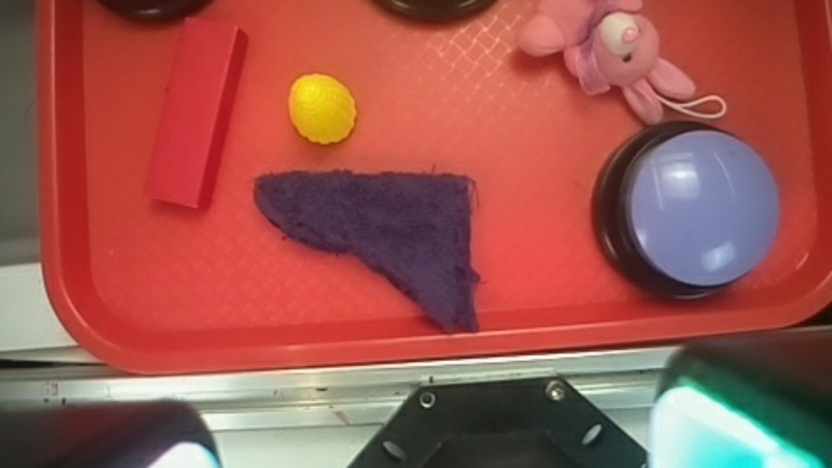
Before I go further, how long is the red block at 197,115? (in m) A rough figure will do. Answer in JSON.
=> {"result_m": 0.09}
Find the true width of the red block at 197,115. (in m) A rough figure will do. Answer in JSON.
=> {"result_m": 0.03}
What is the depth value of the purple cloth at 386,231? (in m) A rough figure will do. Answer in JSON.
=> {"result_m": 0.29}
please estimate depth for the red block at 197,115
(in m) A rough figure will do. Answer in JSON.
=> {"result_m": 0.29}
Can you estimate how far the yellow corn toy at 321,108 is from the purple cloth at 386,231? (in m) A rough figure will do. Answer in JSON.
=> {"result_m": 0.07}
